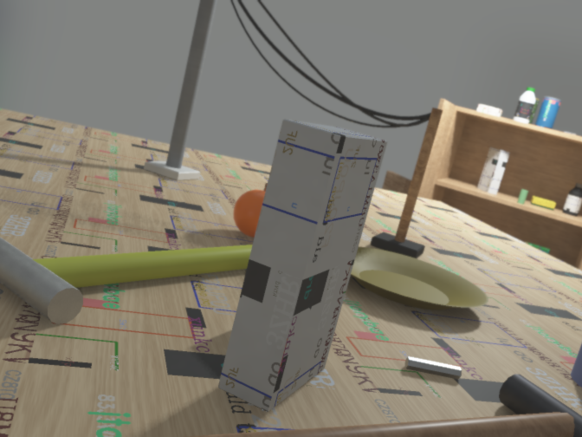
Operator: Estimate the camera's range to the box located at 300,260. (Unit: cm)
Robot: 36.2 cm.
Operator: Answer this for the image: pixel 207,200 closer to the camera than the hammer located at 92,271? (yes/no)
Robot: No.
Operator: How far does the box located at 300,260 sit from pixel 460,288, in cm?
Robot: 43.5 cm.
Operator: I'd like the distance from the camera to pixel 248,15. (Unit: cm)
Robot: 98.5 cm.
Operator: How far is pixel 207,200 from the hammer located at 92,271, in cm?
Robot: 45.5 cm.
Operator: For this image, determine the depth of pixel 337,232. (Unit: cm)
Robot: 39.1 cm.
